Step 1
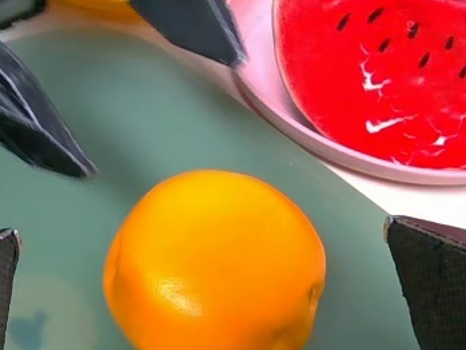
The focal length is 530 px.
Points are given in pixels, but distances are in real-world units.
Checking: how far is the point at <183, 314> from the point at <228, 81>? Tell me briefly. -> Roughly 17.2 cm in a straight line.
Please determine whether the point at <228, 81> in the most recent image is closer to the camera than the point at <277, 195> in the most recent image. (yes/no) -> no
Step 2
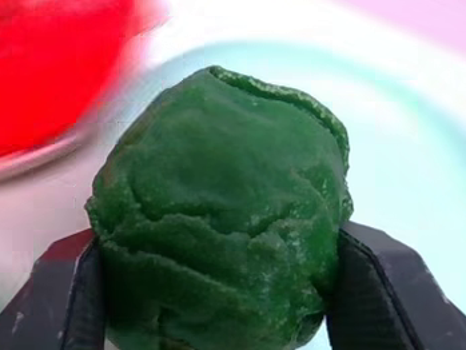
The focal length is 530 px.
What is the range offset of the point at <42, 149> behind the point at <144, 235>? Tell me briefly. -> Roughly 12.6 cm.
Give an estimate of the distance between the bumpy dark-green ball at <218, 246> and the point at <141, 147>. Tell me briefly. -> Close to 2.2 cm.
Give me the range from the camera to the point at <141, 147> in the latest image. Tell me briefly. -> 8.5 cm.
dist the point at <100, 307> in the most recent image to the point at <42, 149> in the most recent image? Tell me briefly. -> I get 13.8 cm.
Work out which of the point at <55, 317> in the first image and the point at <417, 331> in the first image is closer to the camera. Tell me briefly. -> I'd say the point at <417, 331> in the first image.
